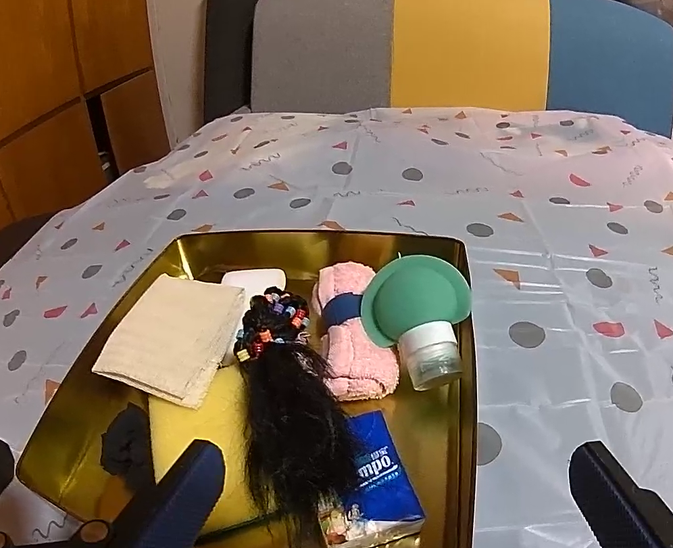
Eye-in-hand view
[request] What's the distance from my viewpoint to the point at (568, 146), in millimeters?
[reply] about 644 mm
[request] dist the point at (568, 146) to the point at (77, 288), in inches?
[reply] about 31.4 in
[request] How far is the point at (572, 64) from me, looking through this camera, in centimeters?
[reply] about 79.0 cm
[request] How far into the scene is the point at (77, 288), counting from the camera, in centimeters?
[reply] about 43.8 cm
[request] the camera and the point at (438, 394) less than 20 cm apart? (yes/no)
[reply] no
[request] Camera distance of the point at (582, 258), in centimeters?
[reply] about 39.2 cm
